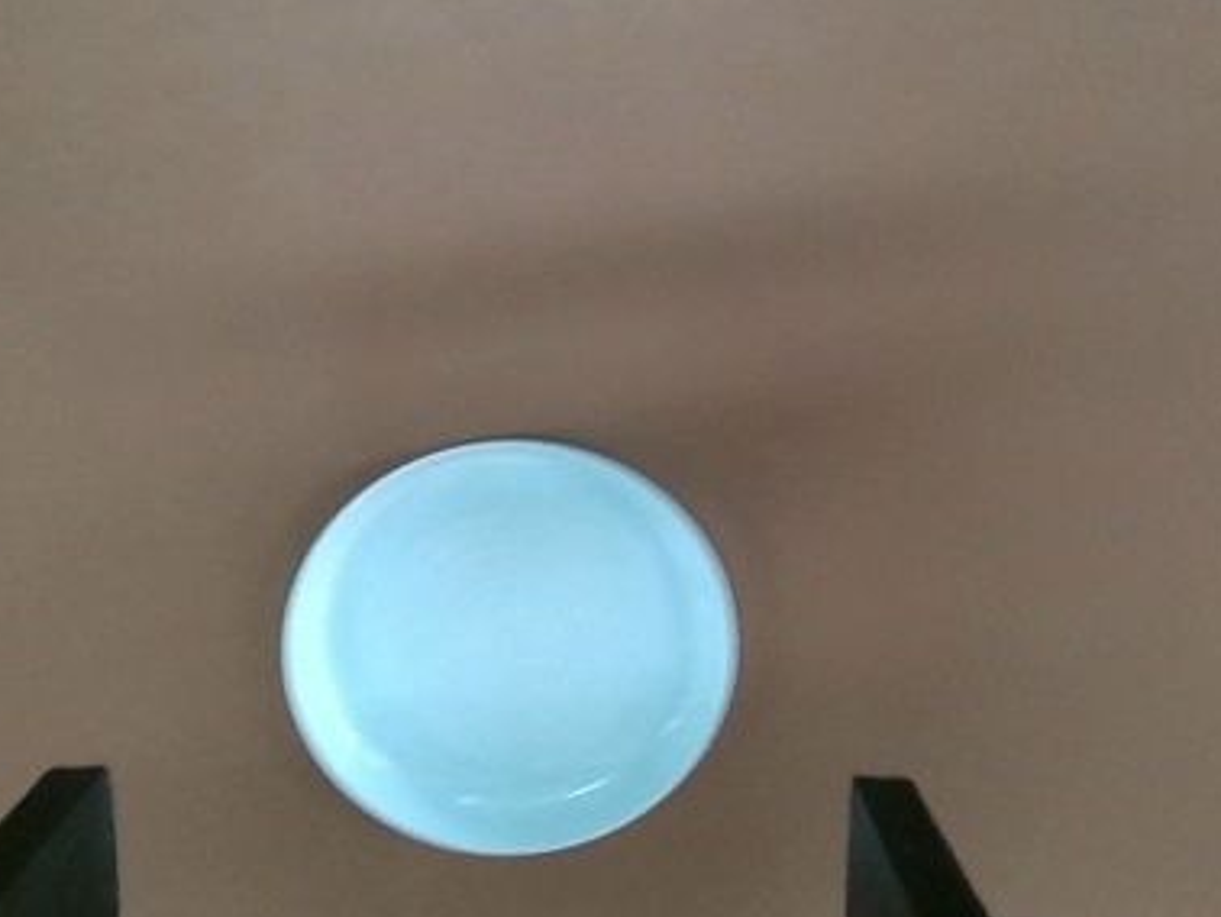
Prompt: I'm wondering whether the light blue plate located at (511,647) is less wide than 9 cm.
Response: No.

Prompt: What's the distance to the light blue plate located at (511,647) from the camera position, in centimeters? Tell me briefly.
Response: Looks like 53.2 cm.

